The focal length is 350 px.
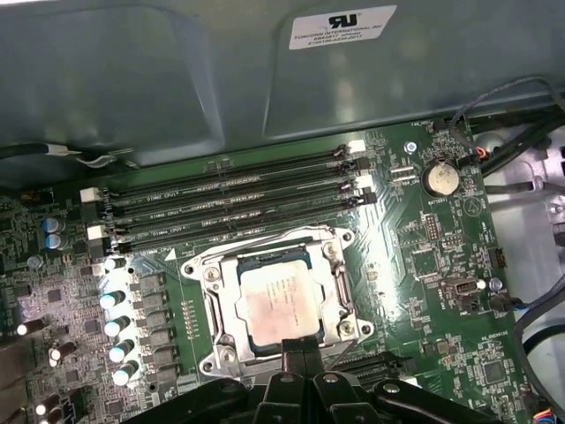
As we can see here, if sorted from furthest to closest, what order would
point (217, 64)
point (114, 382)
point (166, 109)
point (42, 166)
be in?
point (114, 382) → point (42, 166) → point (166, 109) → point (217, 64)

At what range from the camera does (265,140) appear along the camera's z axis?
0.667 ft

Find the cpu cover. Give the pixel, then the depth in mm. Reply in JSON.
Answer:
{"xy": [227, 311], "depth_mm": 195}

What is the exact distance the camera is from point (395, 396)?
100 millimetres

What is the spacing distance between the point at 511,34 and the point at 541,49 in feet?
0.11

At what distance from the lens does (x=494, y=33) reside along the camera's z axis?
127 mm

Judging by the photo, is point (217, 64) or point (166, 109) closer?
point (217, 64)

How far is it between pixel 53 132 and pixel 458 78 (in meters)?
0.18

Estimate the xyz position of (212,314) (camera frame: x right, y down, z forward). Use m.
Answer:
(-0.038, 0.056, 0.196)

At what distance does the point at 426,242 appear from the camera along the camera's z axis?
0.21 metres

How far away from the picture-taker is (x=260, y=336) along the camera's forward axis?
19.4cm

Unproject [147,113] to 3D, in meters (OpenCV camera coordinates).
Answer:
(-0.054, -0.042, 0.143)

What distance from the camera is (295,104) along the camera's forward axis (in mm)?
159

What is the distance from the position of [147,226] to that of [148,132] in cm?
5.9

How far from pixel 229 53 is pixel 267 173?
0.341ft

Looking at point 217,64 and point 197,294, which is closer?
point 217,64

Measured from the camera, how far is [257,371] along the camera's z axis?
7.73 inches

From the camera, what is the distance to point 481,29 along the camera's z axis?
4.79 inches
